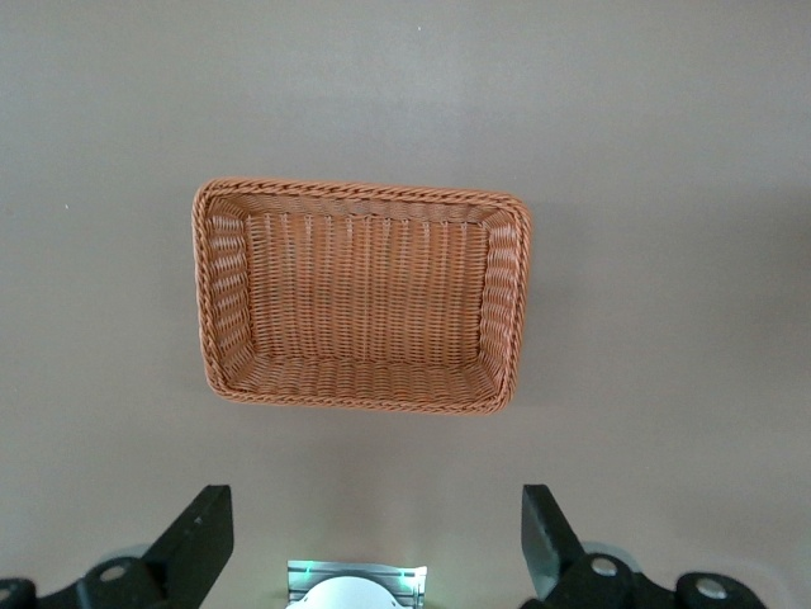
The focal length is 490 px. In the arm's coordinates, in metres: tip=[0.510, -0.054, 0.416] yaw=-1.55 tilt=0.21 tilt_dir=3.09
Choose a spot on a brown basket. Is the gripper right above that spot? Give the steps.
Brown basket: at (347, 294)
Spot straight below the gripper: (404, 258)
Error right in the picture ≈ -0.066 m
Error up in the picture ≈ -0.042 m
Picture right, in the arm's axes = (cos(yaw), sin(yaw)) = (cos(-1.55), sin(-1.55)) = (0.021, -1.000)
Picture up, in the arm's axes = (-sin(yaw), cos(yaw)) = (1.000, 0.021)
Move = error right × picture right + error up × picture up = -0.066 × (0.021, -1.000) + (-0.042) × (1.000, 0.021) = (-0.043, 0.065) m
Target = tip + move = (0.510, -0.054) + (-0.043, 0.065) = (0.467, 0.011) m
Length of the move = √((-0.043)² + 0.065²) = 0.078 m
Lined up (within 0.02 m)? 0.078 ≥ 0.02, so no
